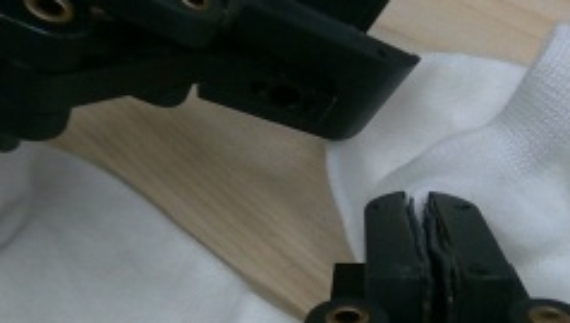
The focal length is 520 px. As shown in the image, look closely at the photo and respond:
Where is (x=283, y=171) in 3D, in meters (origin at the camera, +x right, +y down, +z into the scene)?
(0.000, 0.003, 0.148)

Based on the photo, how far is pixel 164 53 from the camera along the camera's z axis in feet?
0.298

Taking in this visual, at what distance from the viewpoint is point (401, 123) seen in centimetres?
12.1

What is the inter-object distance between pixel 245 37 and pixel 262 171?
0.189ft

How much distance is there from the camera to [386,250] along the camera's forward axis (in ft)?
0.253

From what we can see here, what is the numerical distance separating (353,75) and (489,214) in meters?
0.038

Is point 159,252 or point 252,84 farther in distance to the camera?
point 159,252

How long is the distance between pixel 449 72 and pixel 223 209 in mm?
70

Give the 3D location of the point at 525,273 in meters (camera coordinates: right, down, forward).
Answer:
(0.044, 0.020, 0.088)

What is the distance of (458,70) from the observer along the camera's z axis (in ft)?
0.412

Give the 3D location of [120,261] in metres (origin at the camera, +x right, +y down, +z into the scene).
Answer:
(-0.043, 0.027, 0.146)

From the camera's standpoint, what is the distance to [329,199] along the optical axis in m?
0.138

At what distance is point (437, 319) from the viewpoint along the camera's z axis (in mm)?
75

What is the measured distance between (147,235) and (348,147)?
62 mm

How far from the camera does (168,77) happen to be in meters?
0.095

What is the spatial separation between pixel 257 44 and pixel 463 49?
0.081 metres

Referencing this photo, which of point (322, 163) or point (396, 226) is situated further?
point (322, 163)

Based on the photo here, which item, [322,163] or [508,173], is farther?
[322,163]

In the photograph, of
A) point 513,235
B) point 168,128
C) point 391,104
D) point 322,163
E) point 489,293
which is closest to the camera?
point 489,293

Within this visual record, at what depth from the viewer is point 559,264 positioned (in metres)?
0.087

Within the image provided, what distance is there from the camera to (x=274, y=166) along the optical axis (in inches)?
5.88

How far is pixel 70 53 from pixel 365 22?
69 millimetres

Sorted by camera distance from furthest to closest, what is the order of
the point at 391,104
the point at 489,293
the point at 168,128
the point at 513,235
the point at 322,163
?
the point at 168,128 > the point at 322,163 > the point at 391,104 > the point at 513,235 > the point at 489,293
